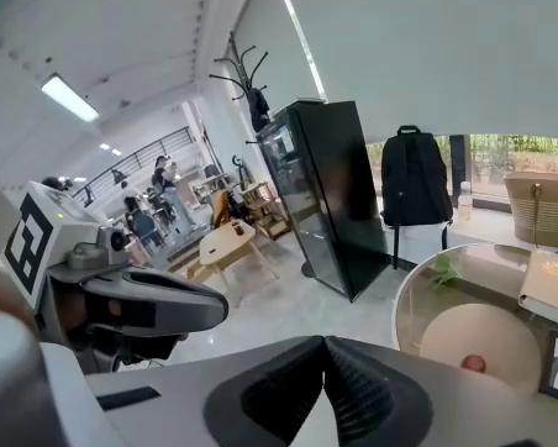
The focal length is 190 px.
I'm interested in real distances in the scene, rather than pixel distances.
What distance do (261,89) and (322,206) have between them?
990 millimetres

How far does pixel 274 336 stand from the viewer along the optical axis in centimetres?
111.8

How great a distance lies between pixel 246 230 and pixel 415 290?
1505 mm

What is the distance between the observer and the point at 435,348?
42.6cm

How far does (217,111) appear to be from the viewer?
3.255 m

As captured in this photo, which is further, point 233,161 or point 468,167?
point 233,161

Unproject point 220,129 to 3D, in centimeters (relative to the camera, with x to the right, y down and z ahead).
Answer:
(-119.0, -184.1, 357.1)

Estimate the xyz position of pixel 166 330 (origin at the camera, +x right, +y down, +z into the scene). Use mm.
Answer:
(-86, 73, 118)

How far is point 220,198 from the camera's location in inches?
102.19

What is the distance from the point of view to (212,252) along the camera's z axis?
1.629 meters

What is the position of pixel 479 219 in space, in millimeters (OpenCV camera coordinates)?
(976, -53, 599)

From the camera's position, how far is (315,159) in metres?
0.803

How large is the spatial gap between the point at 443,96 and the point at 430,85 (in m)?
0.090

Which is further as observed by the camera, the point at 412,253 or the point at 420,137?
the point at 412,253

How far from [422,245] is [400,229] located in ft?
0.541

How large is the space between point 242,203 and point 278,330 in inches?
97.05

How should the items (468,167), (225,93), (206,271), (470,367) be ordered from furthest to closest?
(225,93), (206,271), (468,167), (470,367)

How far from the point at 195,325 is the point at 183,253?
12.589ft

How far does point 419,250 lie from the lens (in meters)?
0.891

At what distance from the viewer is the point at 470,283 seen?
37.2 cm

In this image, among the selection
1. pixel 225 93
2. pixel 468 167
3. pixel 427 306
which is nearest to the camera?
pixel 427 306

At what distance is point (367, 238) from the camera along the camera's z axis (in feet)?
3.421

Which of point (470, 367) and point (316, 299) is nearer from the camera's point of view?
point (470, 367)
